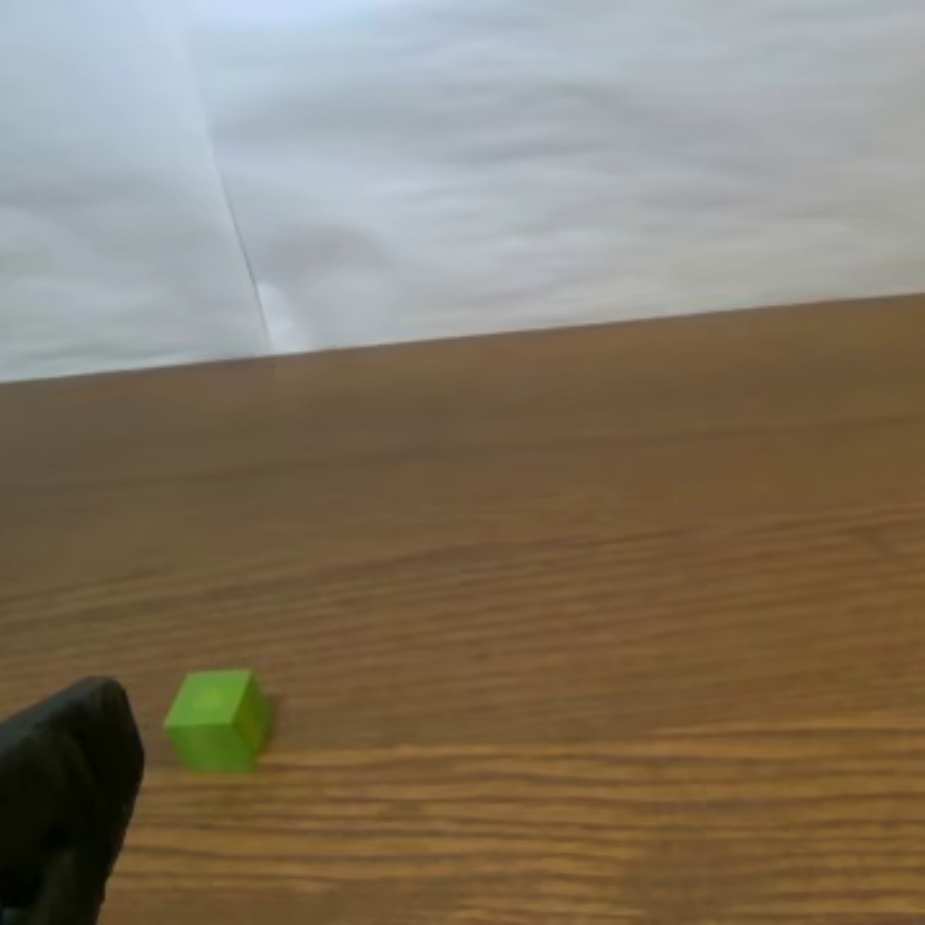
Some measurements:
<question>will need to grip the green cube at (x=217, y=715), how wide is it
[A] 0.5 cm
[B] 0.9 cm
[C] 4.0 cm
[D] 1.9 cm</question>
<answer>[C]</answer>
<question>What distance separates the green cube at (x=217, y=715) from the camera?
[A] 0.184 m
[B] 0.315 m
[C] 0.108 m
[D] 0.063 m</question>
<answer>[B]</answer>
